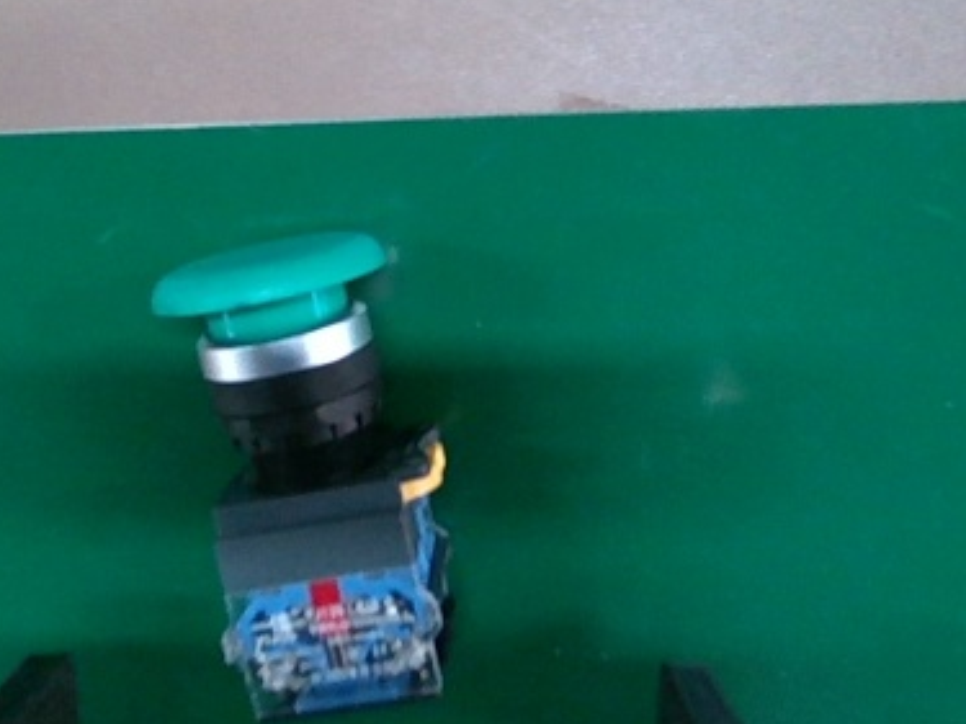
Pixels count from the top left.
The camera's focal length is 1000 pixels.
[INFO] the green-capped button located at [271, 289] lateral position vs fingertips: left by 1.6 centimeters
